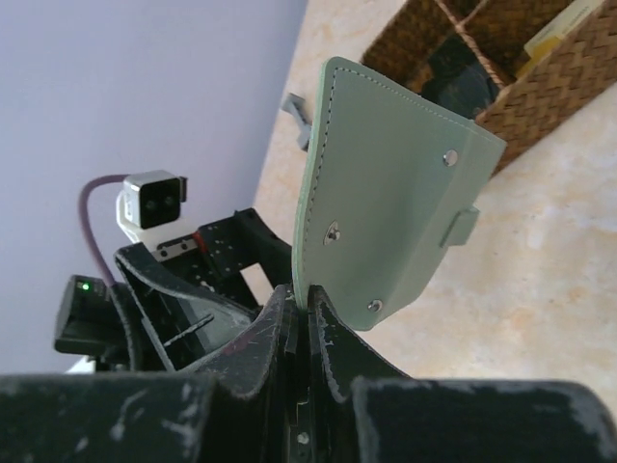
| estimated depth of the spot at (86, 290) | 35 cm |
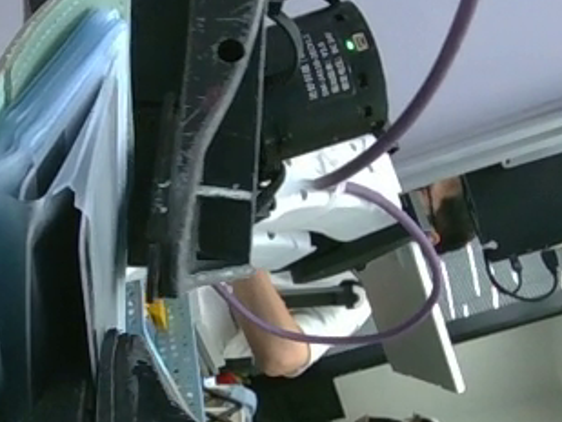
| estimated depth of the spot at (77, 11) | 15 cm |
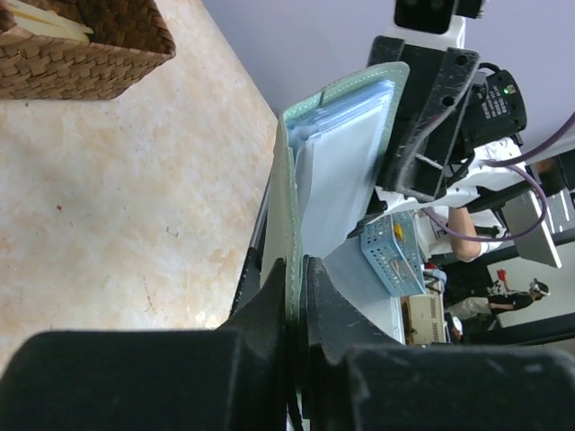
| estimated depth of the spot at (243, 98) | 64 cm |
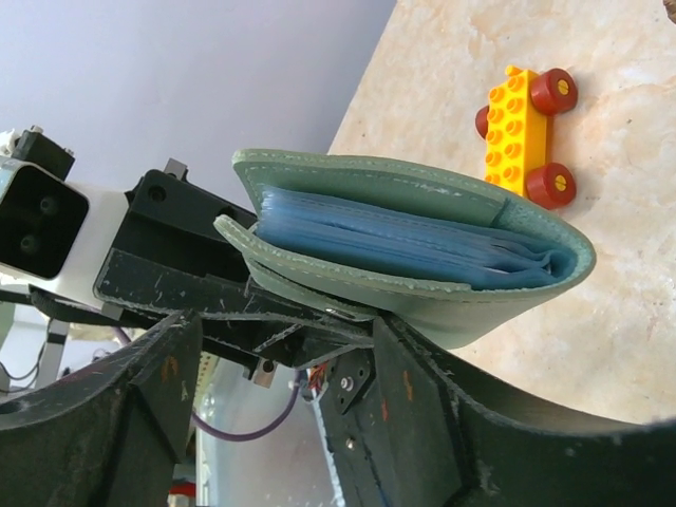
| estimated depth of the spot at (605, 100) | 28 cm |
